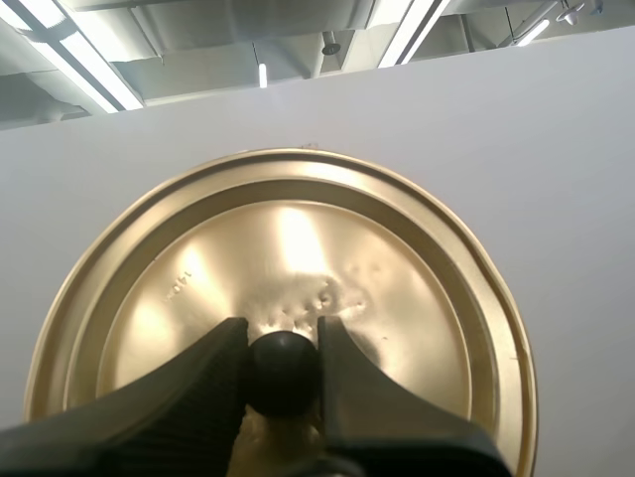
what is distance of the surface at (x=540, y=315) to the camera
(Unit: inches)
14.5 in
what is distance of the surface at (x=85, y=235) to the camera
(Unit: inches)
12.4 in
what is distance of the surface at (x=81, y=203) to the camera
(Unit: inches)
12.7 in
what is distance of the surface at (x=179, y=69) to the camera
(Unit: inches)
112.3 in
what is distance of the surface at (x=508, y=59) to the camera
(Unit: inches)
15.9 in
